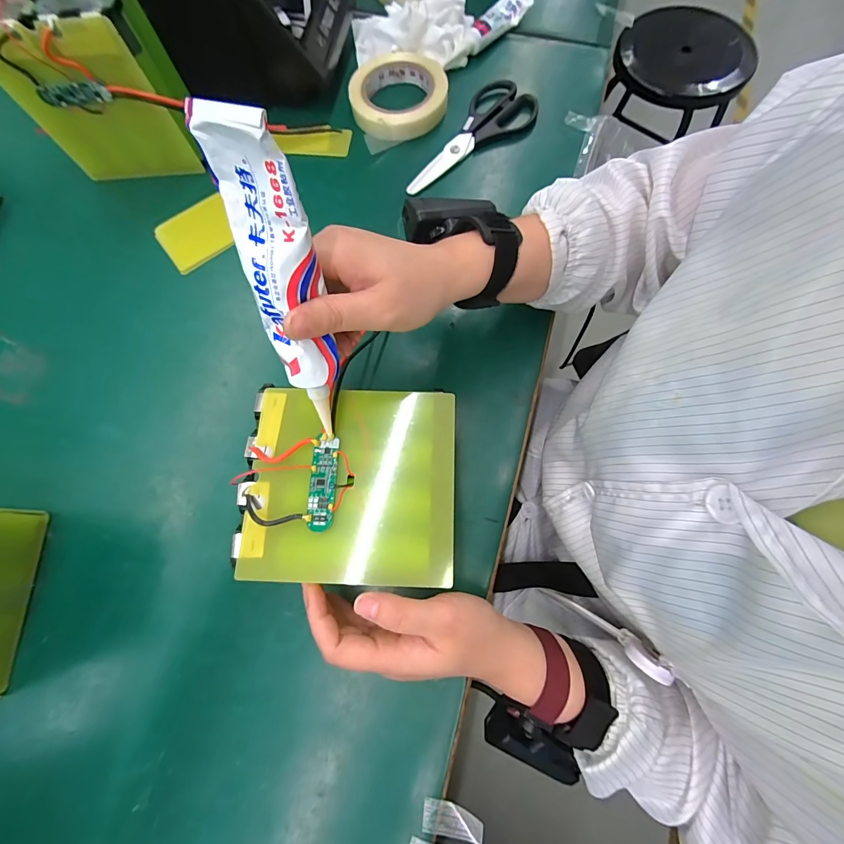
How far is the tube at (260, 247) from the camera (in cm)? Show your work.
Edge pixels: (202, 99), (330, 437)
Actual size ≈ 19.3 cm
Apparent size = sqrt((330 - 202)^2 + (437 - 99)^2) = 361 px
Focal length ≈ 390 px
Distance = focal length * actual size / apparent size = 390 * 19.3 / 361 = 20.9 cm
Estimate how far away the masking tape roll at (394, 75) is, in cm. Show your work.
Edge pixels: (348, 95), (447, 95)
Actual size ≈ 11.7 cm
Apparent size = 447 - 348 = 99 px
Distance = focal length * actual size / apparent size = 390 * 11.7 / 99 = 46.1 cm
